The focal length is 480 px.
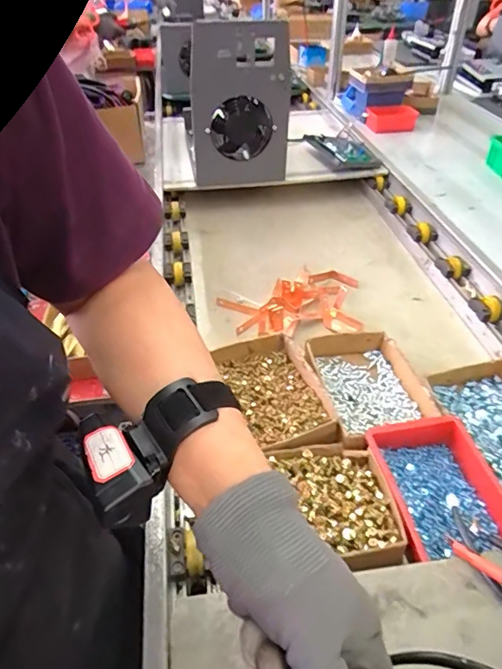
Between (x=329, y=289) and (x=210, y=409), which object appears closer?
(x=210, y=409)

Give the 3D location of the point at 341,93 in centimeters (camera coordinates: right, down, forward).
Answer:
(33.1, -87.6, 174.5)

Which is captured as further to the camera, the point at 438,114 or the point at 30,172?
the point at 438,114

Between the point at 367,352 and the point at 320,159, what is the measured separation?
735 mm

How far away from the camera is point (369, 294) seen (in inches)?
39.69

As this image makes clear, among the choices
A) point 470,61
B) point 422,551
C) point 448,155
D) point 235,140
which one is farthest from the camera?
point 470,61

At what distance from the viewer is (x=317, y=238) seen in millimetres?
1211

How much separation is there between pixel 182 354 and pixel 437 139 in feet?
4.96

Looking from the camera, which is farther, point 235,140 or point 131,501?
point 235,140

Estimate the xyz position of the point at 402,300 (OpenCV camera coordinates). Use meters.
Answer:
(0.310, -0.070, 0.982)

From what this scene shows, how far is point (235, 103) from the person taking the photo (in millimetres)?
1139

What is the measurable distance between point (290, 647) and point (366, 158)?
1313mm

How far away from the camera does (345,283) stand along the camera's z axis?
1.04m

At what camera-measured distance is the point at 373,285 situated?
1030 millimetres

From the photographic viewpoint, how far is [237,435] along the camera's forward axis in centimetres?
28.9

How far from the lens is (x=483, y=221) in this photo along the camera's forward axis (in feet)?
3.64

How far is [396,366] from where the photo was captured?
0.81 m

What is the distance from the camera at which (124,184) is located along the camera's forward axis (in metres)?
0.30

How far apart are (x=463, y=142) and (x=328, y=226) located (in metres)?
0.58

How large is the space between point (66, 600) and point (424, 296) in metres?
0.87

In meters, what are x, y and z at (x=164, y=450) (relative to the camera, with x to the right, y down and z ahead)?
(-0.052, 0.070, 0.290)

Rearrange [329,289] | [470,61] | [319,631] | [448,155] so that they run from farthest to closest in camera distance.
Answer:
[470,61]
[448,155]
[329,289]
[319,631]

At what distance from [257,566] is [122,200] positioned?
22.7cm
